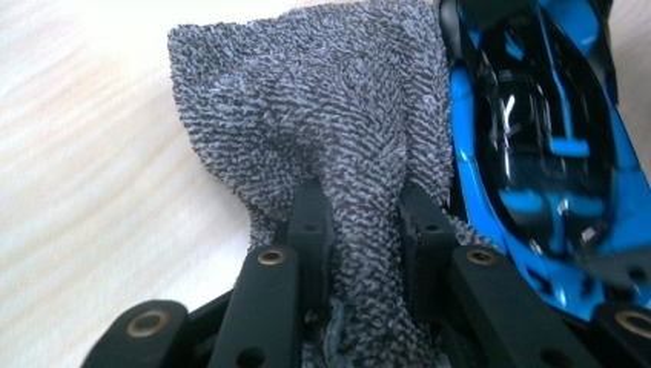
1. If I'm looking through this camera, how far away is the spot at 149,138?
The depth is 13.2 centimetres.
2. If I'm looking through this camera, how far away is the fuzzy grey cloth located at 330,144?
The depth is 8.5 centimetres.
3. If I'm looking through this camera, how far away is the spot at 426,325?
The depth is 7.5 centimetres.
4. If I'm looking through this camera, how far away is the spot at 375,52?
The depth is 9.5 centimetres.
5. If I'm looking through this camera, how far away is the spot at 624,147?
The depth is 10.7 centimetres.
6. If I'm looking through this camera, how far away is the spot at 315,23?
The depth is 9.8 centimetres.
